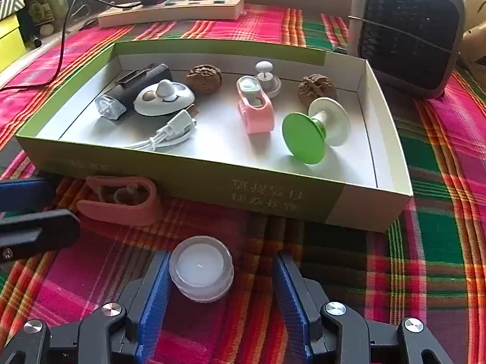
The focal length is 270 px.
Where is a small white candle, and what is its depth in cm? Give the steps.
Pixel: (201, 267)
Opposite edges: (201, 236), (201, 303)
Size in the image = 303 - 236 = 67 px
True size ~ 2.9 cm
Distance = focal length * true size / size in the image = 270 * 2.9 / 67 = 11.7 cm
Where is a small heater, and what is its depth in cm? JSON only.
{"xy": [406, 27], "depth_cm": 17.4}
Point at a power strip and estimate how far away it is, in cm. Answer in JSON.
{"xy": [173, 13], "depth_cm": 36.8}
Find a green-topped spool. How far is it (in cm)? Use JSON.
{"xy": [306, 137], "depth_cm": 15.0}
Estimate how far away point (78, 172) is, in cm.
15.8
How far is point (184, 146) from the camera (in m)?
0.18
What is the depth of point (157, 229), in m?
0.14
